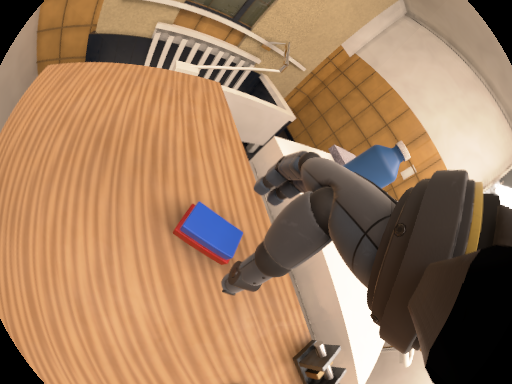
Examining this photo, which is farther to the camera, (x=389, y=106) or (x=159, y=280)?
(x=389, y=106)

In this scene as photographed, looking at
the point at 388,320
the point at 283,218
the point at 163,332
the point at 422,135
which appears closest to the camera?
the point at 388,320

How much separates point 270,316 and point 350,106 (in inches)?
85.20

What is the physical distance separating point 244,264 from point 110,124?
0.292 meters

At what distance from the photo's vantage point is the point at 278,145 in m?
0.351

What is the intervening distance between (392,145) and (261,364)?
77.64 inches

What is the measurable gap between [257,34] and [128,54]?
3.614 ft

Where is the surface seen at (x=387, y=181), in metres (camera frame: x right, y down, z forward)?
(0.296, -0.024, 0.308)

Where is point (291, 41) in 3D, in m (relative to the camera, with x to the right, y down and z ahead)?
(0.342, -1.452, 1.188)

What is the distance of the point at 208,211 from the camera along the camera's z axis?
0.660 ft

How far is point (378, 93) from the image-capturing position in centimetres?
135.3

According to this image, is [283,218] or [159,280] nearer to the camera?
[283,218]

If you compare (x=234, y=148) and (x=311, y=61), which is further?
(x=311, y=61)

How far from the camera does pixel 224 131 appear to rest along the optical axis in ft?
1.138

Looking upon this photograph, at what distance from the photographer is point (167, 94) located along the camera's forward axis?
0.969 feet

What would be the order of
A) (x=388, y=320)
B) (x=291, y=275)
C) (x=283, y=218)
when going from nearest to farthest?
(x=388, y=320)
(x=283, y=218)
(x=291, y=275)

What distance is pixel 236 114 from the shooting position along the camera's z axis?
1.106 m

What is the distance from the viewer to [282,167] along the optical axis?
139mm

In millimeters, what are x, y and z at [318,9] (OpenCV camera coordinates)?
(565, -1649, 842)

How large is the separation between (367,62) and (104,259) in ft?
8.351

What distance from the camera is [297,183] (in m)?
0.147

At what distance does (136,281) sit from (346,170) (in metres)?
0.222

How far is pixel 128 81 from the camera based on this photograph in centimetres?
24.3
